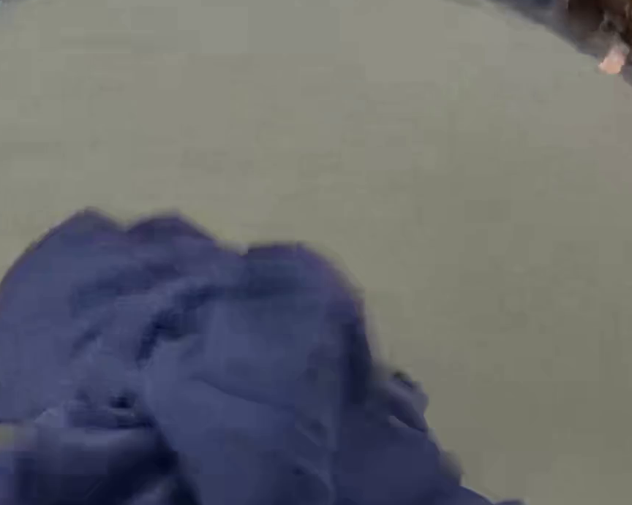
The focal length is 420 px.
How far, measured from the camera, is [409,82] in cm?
37.2

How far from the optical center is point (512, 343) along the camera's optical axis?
23.1cm

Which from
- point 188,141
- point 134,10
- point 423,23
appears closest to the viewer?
point 188,141

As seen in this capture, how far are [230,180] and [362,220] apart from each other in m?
0.080

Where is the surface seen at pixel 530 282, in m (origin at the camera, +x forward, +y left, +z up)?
(0.262, -0.144, -0.013)

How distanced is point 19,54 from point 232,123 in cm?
25.9

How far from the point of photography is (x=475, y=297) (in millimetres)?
242

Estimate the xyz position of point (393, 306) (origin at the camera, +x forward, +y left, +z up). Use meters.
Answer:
(0.222, -0.042, -0.027)

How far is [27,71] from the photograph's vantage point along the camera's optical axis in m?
0.302

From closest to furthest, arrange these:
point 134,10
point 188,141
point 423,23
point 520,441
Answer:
point 520,441 → point 188,141 → point 134,10 → point 423,23

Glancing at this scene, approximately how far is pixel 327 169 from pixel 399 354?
12.2cm

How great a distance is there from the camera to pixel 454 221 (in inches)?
10.46

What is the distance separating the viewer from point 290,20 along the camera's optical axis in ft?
1.379

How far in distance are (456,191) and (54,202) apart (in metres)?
0.259

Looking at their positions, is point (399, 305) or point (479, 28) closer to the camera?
point (399, 305)

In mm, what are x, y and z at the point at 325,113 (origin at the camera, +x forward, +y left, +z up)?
(307, -11, 103)

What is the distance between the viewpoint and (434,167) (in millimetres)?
295

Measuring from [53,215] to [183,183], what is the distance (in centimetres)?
8.0

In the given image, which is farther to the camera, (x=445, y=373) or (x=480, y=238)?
(x=480, y=238)

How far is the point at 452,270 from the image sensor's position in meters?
0.248

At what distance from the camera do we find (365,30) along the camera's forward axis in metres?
0.438

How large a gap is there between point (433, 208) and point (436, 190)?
0.062 ft

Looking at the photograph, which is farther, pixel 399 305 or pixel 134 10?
pixel 134 10
